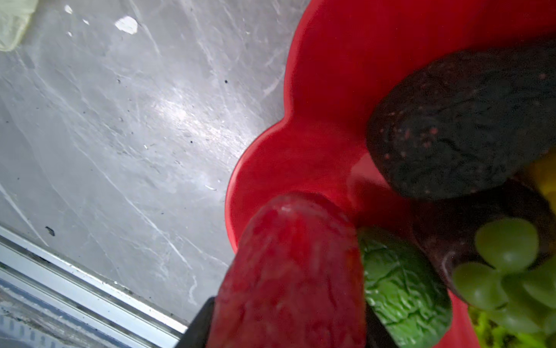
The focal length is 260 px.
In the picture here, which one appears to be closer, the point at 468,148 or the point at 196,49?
the point at 468,148

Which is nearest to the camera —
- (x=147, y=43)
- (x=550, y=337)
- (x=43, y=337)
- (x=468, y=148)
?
(x=468, y=148)

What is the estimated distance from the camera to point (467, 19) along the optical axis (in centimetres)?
10.3

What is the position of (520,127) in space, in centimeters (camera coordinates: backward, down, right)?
(-8.8, -1.5, 8.4)

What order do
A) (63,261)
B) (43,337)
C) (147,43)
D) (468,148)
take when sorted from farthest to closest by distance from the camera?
1. (43,337)
2. (63,261)
3. (147,43)
4. (468,148)

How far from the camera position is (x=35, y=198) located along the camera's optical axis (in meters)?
0.208

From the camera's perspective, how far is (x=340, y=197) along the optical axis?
0.527 ft

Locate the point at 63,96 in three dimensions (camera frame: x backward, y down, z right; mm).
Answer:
(-169, -48, -141)

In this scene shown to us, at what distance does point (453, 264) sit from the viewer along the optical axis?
0.114 m

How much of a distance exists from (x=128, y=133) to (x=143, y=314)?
0.525ft

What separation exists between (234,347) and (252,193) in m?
0.064

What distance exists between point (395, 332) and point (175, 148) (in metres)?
0.157

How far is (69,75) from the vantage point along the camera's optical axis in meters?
0.163

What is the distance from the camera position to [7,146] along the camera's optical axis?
193mm

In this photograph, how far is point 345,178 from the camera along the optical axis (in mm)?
158

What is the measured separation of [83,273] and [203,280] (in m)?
0.111

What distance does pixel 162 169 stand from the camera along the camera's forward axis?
7.04 inches

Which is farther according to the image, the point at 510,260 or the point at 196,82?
the point at 196,82

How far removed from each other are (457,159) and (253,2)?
11.7 centimetres

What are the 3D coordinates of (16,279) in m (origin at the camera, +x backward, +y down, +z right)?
(-0.245, 0.089, -0.240)

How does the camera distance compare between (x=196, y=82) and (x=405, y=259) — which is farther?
(x=196, y=82)

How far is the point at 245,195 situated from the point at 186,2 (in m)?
0.103

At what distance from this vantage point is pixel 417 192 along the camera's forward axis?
10.7 cm
